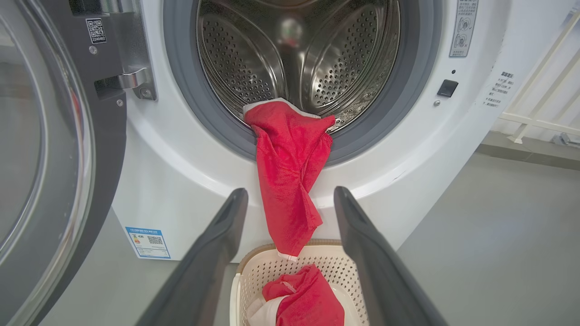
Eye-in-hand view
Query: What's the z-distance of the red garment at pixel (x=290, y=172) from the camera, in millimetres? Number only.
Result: 322
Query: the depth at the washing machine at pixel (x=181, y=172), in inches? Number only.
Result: 13.1
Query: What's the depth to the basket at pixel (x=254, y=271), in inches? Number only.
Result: 16.3
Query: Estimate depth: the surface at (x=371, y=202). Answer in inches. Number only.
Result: 15.3
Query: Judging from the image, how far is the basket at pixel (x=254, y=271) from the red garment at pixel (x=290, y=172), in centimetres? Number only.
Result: 22.4
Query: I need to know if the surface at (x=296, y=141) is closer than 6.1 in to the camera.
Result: no
